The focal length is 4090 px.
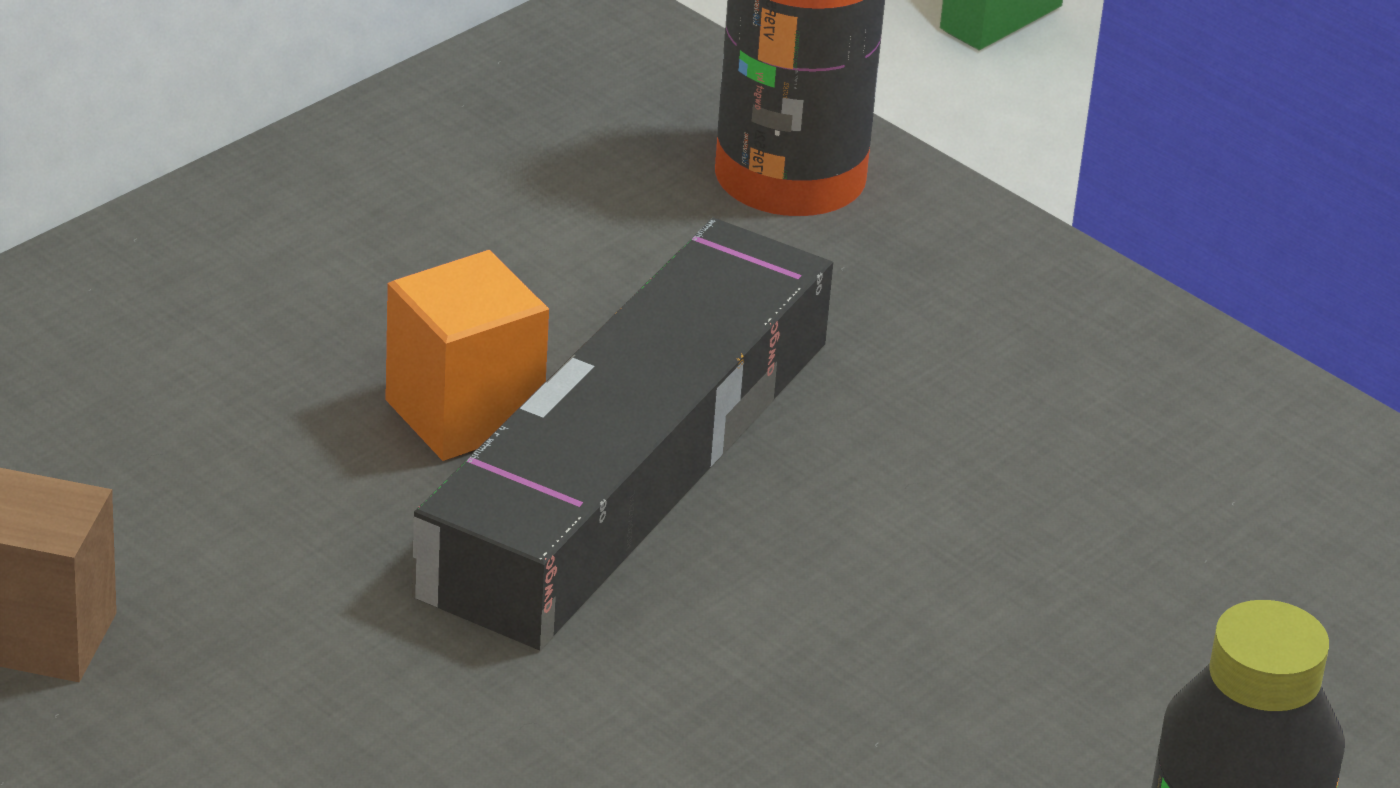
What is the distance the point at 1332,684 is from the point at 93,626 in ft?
1.222

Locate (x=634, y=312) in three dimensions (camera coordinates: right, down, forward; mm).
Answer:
(-21, -26, 1307)

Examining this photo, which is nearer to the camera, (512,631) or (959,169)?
(512,631)

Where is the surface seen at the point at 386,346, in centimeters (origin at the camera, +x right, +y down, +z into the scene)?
(-10.0, -1.5, 130.5)

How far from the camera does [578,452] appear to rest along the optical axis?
1248mm

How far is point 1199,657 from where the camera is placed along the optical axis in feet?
4.079

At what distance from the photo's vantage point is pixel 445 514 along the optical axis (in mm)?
1220

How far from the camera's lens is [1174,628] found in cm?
125.3

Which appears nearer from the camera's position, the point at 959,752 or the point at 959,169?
the point at 959,752

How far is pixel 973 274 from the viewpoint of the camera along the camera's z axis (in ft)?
4.579

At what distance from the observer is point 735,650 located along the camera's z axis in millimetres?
1233

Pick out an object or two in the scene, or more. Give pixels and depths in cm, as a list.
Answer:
- block (463, 350): 127.3 cm

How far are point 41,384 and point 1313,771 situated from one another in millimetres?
452

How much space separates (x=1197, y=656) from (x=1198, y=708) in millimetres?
156

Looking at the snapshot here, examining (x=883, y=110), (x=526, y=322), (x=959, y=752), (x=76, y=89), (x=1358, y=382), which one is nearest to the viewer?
(x=959, y=752)

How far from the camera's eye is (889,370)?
134.9 centimetres

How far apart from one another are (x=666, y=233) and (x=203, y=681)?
277mm

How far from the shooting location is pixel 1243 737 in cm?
108.0
